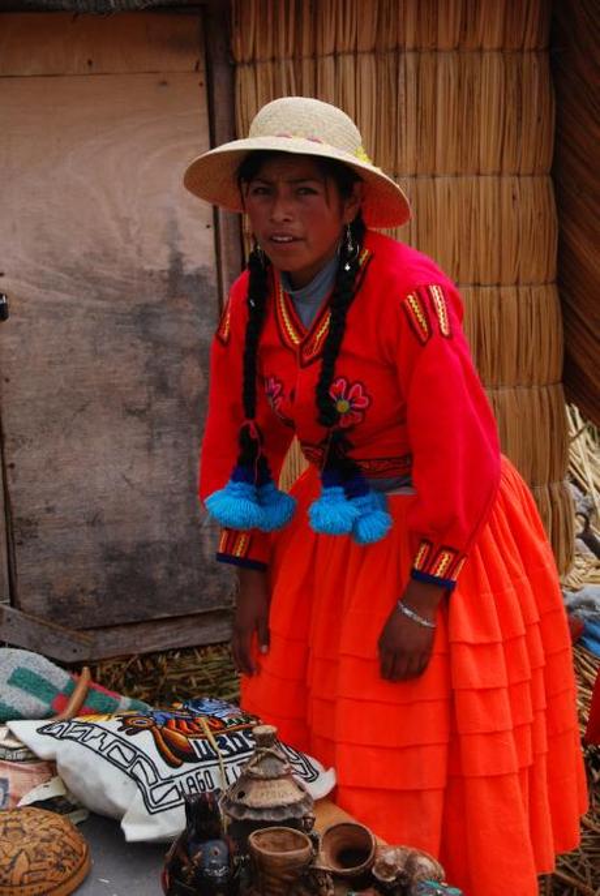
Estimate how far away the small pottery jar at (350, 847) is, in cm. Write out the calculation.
Endpoints: (349, 821), (349, 880)
True span ≈ 9.5 cm
Span in the image = 880 - 821 = 59 px
Focal length ≈ 1090 px
Distance = focal length × true span / span in the image = 1090 × 9.5 / 59 = 175.5 cm
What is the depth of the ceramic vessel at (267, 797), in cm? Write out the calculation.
Endpoints: (265, 725), (241, 853)
True span ≈ 20.5 cm
Span in the image = √((265 - 241)² + (853 - 725)²) = 130 px
Distance = focal length × true span / span in the image = 1090 × 20.5 / 130 = 171.9 cm
